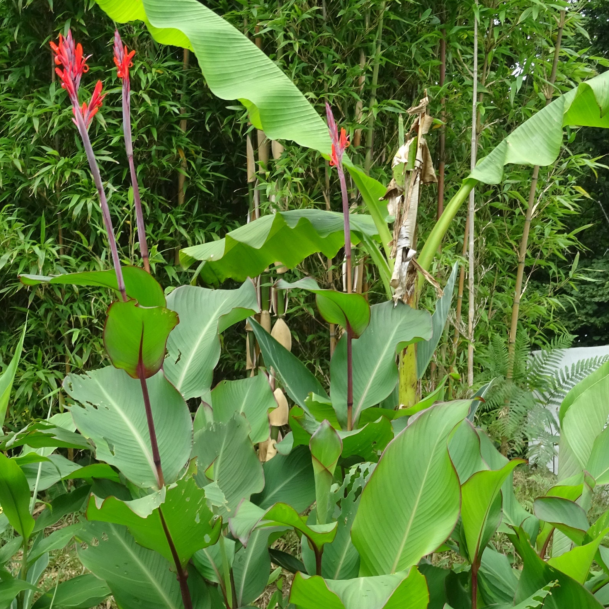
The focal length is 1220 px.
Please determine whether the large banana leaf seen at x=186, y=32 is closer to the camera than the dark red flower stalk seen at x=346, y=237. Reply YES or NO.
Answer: NO
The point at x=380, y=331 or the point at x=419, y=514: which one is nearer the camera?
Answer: The point at x=419, y=514
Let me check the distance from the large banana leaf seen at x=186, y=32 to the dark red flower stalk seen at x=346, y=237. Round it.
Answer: 0.9 meters
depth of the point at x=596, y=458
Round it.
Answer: 2.7 meters
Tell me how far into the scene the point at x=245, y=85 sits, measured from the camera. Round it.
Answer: 3.1 meters
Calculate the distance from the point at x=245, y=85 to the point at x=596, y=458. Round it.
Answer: 1.3 meters
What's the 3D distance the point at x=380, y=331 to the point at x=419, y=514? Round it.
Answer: 0.6 meters
